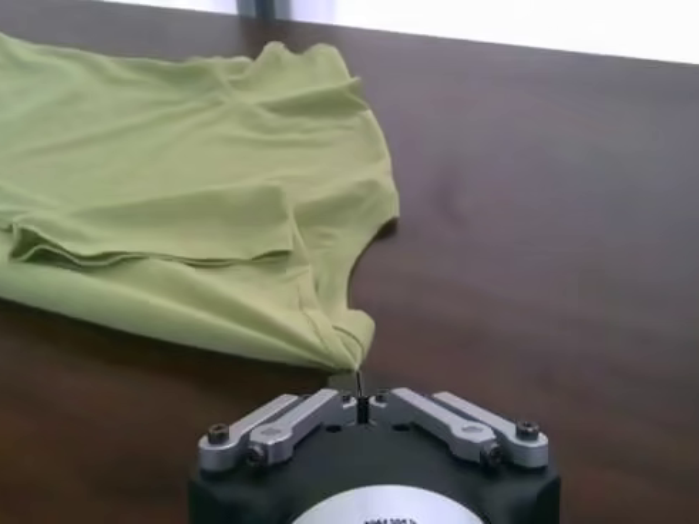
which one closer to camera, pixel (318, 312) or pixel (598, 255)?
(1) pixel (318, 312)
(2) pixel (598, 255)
1
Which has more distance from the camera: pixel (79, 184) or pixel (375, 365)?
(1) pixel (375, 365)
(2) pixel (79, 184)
2
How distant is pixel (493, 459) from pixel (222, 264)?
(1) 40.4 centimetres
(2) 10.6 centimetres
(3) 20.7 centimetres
3
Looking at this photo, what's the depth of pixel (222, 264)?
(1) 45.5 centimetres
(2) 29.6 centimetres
2
